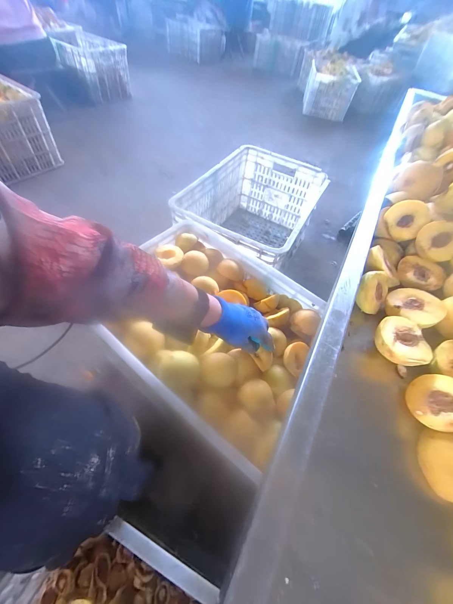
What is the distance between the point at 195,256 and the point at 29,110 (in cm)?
98.5

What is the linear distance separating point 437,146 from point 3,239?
89.7 cm

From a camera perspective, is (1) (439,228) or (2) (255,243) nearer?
(1) (439,228)

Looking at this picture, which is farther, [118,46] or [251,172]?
[118,46]

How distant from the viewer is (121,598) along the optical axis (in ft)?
1.32

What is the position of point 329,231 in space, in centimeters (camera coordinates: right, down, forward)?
(47.6, -32.5, 117.2)

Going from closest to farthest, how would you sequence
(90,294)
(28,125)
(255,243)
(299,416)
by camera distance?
(299,416) → (90,294) → (255,243) → (28,125)

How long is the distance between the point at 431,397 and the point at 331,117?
2.55 m

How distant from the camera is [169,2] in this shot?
1879 mm

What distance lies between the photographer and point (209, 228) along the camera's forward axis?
0.65 metres

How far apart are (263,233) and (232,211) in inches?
6.90

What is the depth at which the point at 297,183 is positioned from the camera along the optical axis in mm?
981

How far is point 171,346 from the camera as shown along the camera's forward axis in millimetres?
468

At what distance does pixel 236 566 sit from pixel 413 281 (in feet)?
1.40

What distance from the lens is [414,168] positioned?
1.528 ft

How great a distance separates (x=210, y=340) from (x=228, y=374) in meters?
0.10

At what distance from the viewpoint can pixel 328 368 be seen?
0.26 m

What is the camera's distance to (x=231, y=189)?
40.38 inches

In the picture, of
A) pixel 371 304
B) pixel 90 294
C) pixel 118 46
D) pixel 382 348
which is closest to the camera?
pixel 90 294

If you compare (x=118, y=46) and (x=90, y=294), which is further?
(x=118, y=46)

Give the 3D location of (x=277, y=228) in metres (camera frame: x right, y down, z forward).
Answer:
(0.224, -0.324, 1.115)

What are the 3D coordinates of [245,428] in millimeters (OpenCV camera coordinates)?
(31, 209, 417)

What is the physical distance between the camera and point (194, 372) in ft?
1.51
